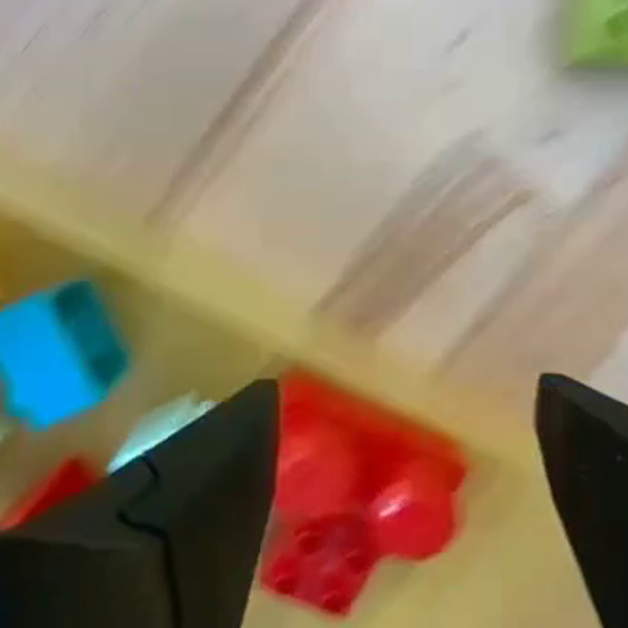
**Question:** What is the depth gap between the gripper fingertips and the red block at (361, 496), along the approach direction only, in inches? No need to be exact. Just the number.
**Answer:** 2

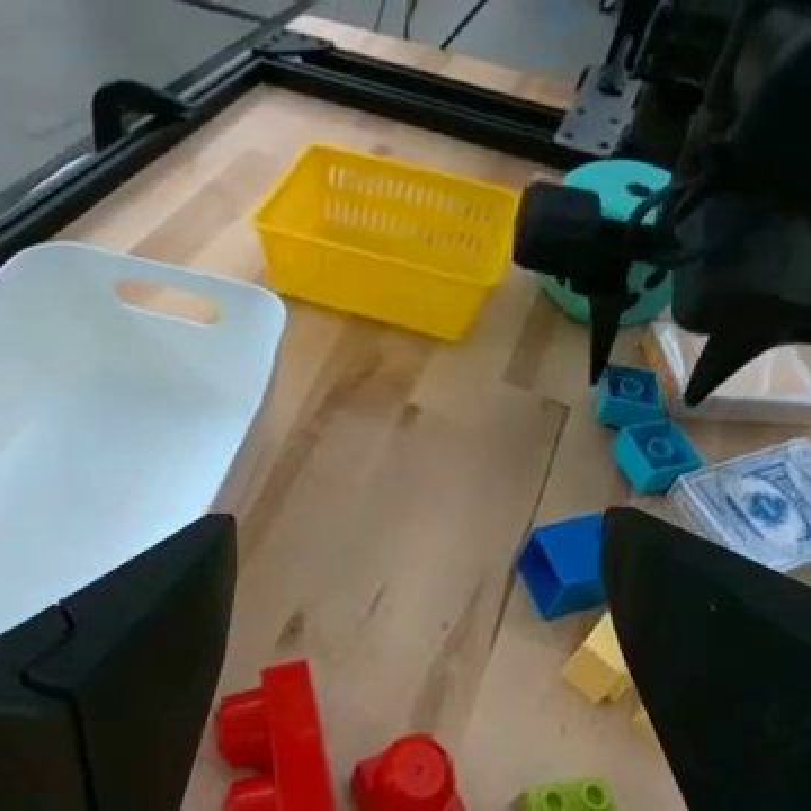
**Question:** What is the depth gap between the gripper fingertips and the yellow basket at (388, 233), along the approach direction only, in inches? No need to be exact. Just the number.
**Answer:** 17

